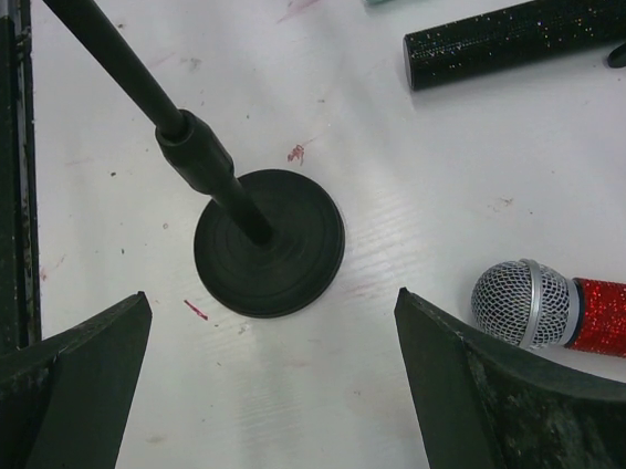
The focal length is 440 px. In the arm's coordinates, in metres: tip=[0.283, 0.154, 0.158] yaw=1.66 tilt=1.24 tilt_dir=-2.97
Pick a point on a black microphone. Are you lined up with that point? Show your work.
Black microphone: at (597, 13)
Spot straight below the gripper: (327, 354)
Error right in the image ≈ 0.189 m
Error up in the image ≈ 0.204 m
Image right, in the arm's axes = (cos(yaw), sin(yaw)) = (cos(1.66), sin(1.66)) = (-0.089, 0.996)
Image up, in the arm's axes = (-sin(yaw), cos(yaw)) = (-0.996, -0.089)
Move = error right × image right + error up × image up = 0.189 × (-0.089, 0.996) + 0.204 × (-0.996, -0.089) = (-0.220, 0.170) m
New position = tip + move = (0.283, 0.154) + (-0.220, 0.170) = (0.063, 0.324) m
Distance to move = √((-0.220)² + 0.170²) = 0.278 m
Lined up (within 0.02 m)? 0.278 ≥ 0.02, so no
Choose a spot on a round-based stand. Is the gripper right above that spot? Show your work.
Round-based stand: at (272, 279)
Spot straight below the gripper: (327, 354)
Error right in the image ≈ -0.035 m
Error up in the image ≈ 0.049 m
Image right, in the arm's axes = (cos(yaw), sin(yaw)) = (cos(1.66), sin(1.66)) = (-0.089, 0.996)
Image up, in the arm's axes = (-sin(yaw), cos(yaw)) = (-0.996, -0.089)
Move = error right × image right + error up × image up = -0.035 × (-0.089, 0.996) + 0.049 × (-0.996, -0.089) = (-0.046, -0.039) m
New position = tip + move = (0.283, 0.154) + (-0.046, -0.039) = (0.237, 0.115) m
Distance to move = √((-0.046)² + (-0.039)²) = 0.060 m
Lined up (within 0.02 m)? 0.060 ≥ 0.02, so no
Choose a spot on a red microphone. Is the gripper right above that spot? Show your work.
Red microphone: at (531, 306)
Spot straight below the gripper: (327, 354)
Error right in the image ≈ 0.111 m
Error up in the image ≈ 0.013 m
Image right, in the arm's axes = (cos(yaw), sin(yaw)) = (cos(1.66), sin(1.66)) = (-0.089, 0.996)
Image up, in the arm's axes = (-sin(yaw), cos(yaw)) = (-0.996, -0.089)
Move = error right × image right + error up × image up = 0.111 × (-0.089, 0.996) + 0.013 × (-0.996, -0.089) = (-0.023, 0.109) m
New position = tip + move = (0.283, 0.154) + (-0.023, 0.109) = (0.260, 0.263) m
Distance to move = √((-0.023)² + 0.109²) = 0.111 m
Lined up (within 0.02 m)? 0.111 ≥ 0.02, so no
